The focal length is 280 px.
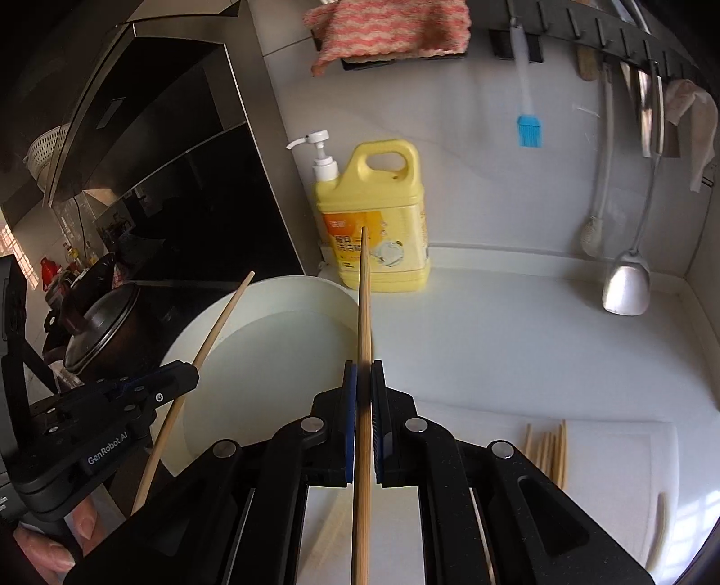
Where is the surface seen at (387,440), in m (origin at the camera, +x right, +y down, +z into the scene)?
(0.007, 0.038, 0.072)

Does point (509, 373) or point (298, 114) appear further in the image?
point (298, 114)

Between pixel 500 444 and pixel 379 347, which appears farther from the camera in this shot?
pixel 379 347

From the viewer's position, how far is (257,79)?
0.28 m

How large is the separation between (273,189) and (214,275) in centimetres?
29.0

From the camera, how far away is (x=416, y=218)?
1.075 ft

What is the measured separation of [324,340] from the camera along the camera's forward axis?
0.35m

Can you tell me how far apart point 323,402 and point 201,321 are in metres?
0.34

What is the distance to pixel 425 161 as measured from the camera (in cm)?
34.4

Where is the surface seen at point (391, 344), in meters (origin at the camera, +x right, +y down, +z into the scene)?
(0.038, 0.048, 0.350)

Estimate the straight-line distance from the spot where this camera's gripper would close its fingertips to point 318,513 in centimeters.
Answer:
18.7

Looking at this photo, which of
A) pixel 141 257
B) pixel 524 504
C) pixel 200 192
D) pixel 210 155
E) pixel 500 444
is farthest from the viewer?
pixel 141 257

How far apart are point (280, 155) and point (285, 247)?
0.15 m

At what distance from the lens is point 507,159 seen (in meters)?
0.30

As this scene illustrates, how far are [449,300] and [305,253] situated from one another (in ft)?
0.81

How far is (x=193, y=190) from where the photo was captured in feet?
1.29

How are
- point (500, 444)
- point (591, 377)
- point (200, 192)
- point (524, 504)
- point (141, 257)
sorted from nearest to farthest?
1. point (524, 504)
2. point (500, 444)
3. point (591, 377)
4. point (200, 192)
5. point (141, 257)

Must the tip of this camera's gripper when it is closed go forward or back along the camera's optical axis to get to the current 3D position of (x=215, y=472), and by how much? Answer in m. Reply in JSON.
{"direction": "back", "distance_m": 0.076}

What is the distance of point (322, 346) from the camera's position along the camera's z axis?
341 millimetres

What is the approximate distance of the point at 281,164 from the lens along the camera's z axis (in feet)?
1.20

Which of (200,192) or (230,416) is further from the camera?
(200,192)

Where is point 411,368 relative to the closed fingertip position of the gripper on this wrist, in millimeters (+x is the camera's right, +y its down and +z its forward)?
(57, 36, 188)

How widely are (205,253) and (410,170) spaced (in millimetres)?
438

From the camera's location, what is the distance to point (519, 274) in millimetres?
395

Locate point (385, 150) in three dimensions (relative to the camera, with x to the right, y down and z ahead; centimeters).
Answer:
(2.8, -18.2, 28.6)

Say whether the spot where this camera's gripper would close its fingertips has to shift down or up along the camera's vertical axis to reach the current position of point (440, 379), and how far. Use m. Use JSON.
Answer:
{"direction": "down", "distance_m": 0.046}

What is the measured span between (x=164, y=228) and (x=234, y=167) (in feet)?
1.02
